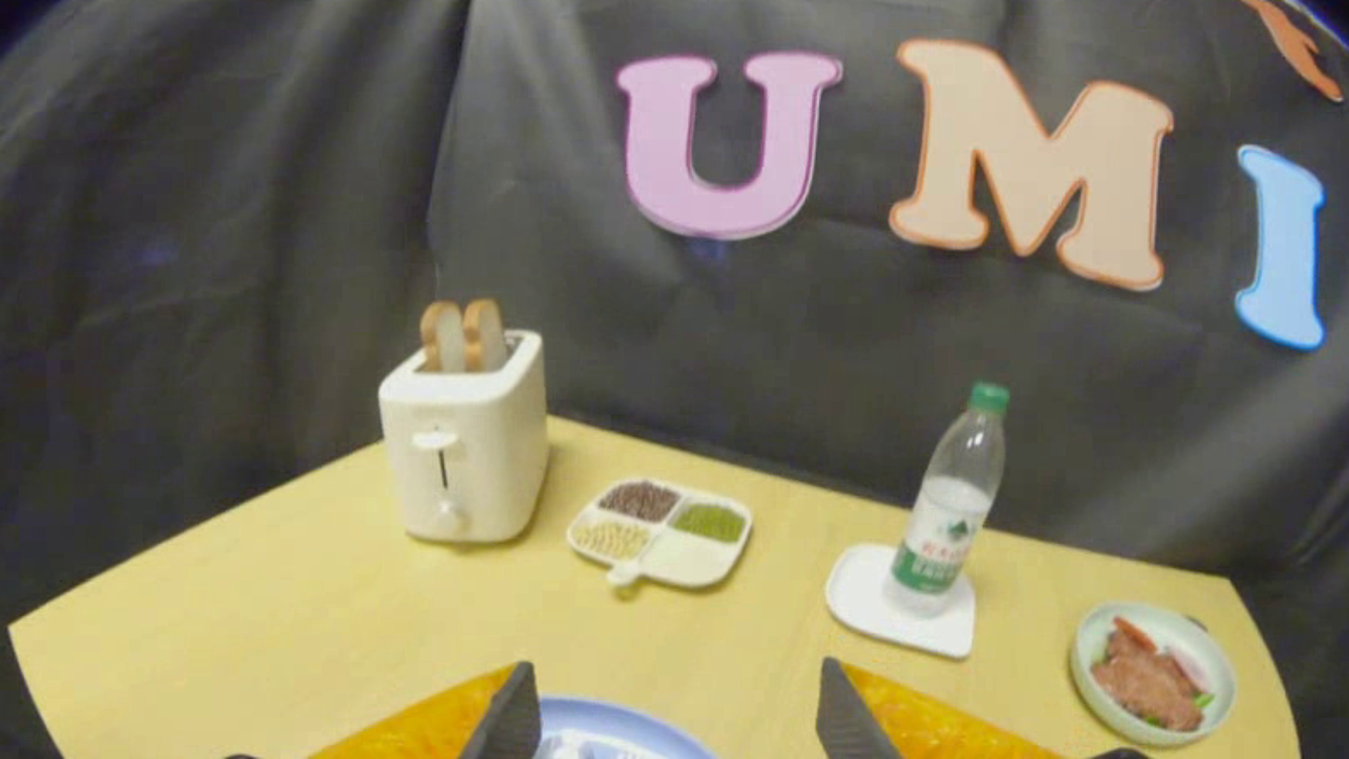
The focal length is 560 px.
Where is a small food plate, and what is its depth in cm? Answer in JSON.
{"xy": [659, 529], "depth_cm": 55.3}
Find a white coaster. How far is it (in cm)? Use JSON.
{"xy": [859, 603], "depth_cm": 47.9}
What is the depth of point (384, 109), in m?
0.641
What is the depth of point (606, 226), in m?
0.723
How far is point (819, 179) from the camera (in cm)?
58.3
